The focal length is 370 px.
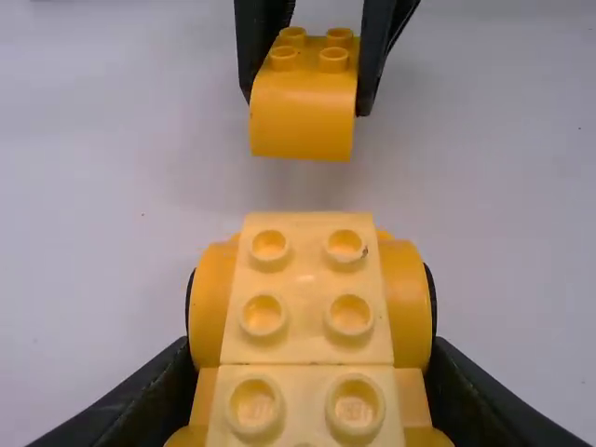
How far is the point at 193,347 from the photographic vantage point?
3.25 inches

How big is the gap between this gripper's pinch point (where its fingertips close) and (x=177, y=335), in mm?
45

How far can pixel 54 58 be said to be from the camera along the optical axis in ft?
0.838

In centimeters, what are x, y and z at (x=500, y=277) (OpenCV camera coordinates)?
(6.5, 1.7, 12.0)

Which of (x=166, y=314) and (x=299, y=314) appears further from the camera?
(x=166, y=314)

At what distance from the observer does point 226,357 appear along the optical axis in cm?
6.9

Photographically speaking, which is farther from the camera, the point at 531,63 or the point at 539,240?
the point at 531,63

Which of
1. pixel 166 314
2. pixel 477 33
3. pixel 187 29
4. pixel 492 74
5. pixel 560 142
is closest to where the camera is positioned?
pixel 166 314

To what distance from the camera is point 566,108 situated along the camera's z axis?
0.585ft

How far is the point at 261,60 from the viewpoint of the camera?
0.116m

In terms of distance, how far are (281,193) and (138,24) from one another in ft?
0.766

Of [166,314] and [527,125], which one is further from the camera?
[527,125]

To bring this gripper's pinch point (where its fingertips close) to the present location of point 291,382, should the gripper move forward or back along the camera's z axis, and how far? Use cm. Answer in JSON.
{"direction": "back", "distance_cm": 2.8}

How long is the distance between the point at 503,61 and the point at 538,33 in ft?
0.158

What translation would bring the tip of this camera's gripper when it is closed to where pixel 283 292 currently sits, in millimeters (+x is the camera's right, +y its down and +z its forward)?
(-5, -20, -17)

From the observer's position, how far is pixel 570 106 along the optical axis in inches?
7.05

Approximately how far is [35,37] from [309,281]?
1.101 feet

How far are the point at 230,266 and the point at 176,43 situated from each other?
23.3cm

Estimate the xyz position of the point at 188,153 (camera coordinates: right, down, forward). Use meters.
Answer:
(-0.056, -0.035, 0.174)

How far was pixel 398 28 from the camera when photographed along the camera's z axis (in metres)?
0.136

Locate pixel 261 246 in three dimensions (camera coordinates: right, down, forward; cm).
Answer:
(-1.1, 0.5, 8.6)

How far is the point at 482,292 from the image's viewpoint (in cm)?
11.7

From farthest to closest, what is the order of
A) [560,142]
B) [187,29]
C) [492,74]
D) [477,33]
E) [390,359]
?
[187,29]
[477,33]
[492,74]
[560,142]
[390,359]

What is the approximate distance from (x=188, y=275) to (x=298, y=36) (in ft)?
0.298

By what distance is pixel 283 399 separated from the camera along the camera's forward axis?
0.209ft

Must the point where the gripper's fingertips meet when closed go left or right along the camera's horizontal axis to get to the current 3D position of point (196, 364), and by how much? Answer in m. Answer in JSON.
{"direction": "left", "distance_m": 0.024}

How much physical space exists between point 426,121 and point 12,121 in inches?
8.93
